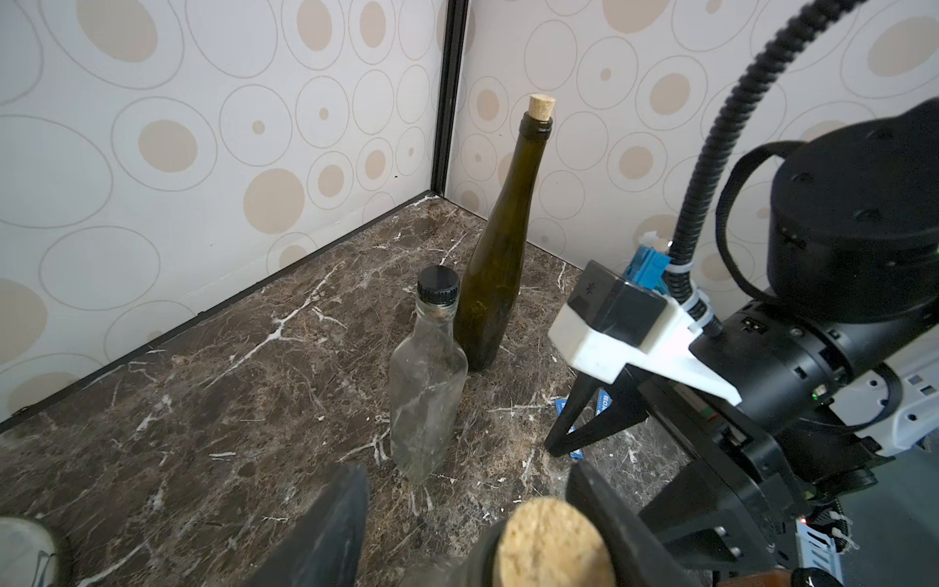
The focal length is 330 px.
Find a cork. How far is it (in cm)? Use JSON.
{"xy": [552, 551], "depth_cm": 6.4}
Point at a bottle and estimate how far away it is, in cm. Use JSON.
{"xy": [428, 359], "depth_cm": 25.3}
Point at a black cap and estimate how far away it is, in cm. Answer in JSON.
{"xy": [438, 280], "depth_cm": 21.6}
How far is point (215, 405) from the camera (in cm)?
40.1
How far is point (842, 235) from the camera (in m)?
0.122
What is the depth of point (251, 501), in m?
0.342
